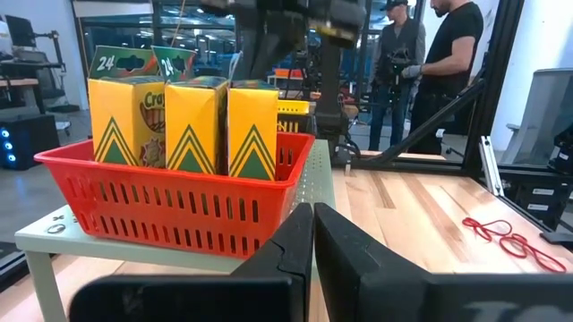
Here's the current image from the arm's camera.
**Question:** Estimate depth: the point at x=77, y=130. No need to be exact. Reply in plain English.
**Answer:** The depth is 426 centimeters.

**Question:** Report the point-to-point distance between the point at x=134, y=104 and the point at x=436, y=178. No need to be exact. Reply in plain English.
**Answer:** 73 centimeters or so.

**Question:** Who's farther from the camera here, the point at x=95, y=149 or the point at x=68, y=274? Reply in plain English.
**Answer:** The more distant is the point at x=68, y=274.

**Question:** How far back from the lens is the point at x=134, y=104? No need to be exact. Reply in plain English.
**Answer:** It's 17 centimeters away.

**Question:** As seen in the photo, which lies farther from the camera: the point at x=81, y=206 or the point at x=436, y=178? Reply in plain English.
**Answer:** That would be the point at x=436, y=178.

